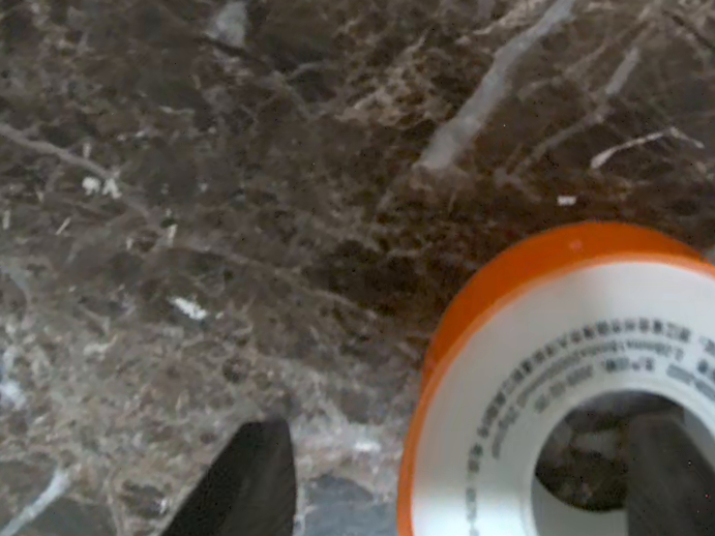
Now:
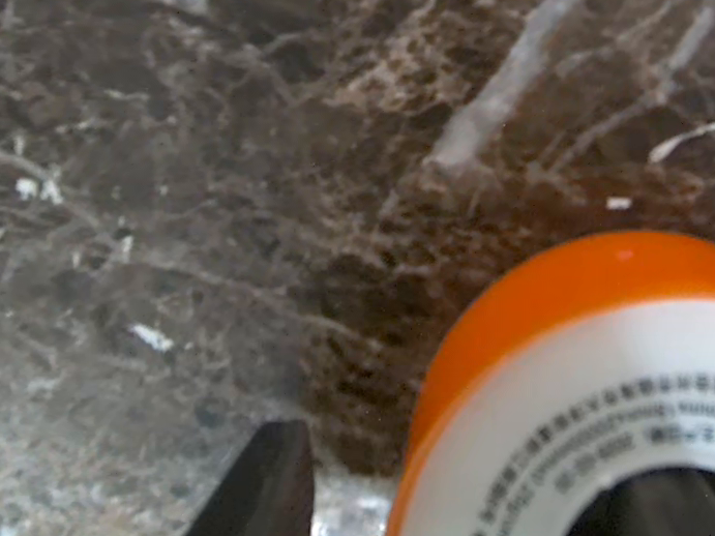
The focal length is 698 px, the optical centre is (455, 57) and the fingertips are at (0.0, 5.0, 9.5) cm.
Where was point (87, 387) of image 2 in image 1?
[133, 350]
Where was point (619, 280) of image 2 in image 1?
[578, 251]
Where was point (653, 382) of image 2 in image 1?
[607, 325]
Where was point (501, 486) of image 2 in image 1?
[494, 408]
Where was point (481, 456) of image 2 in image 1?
[479, 385]
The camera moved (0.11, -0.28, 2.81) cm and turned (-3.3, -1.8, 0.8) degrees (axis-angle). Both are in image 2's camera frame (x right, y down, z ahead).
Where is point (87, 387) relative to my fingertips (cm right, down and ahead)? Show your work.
Same point in image 1: (133, 350)
Lens distortion: small
With the camera's turn undone = (133, 350) rotated by (3.3, 1.8, -0.8) degrees = (170, 304)
Parallax in x = 170 − 87 = 83 px
Pixels from centre = 170 − 455 = -285 px
Depth = (focal length × move right − pixels from centre × move ahead) ÷ parallax = (698 × 0.11 − (-285) × 2.81) ÷ 83 = (76.78 − (-800.85)) ÷ 83 = 877.63 ÷ 83 = 10.6 cm
Right of the camera ≈ -5.6 cm
Down from the camera ≈ 4.7 cm
Offset = (right, down, depth) − fingertips = (-5.6, 4.7, 10.6) − (0.0, 5.0, 9.5) = (-5.6, -0.3, 1.1) cm
If I closed now, would that point be between the fingertips? no
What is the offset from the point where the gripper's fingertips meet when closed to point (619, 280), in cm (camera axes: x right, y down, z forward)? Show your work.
Same point in image 1: (578, 251)
Lens distortion: small
With the camera's turn undone = (578, 251) rotated by (3.3, 1.8, -0.8) degrees = (601, 207)
Parallax in y = 207 − 280 = -73 px
Pixels from centre = 207 − 57 = 150 px
Depth = (focal length × move down − pixels from centre × move ahead) ÷ parallax = (698 × (-0.28) − 150 × 2.81) ÷ (-73) = (-195.44 − 421.5) ÷ (-73) = -616.94 ÷ (-73) = 8.5 cm
Right of the camera ≈ 2.0 cm
Down from the camera ≈ 2.5 cm
Offset = (right, down, depth) − fingertips = (2.0, 2.5, 8.5) − (0.0, 5.0, 9.5) = (2.0, -2.5, -1.0) cm
If I closed now, would that point be between the fingertips? no
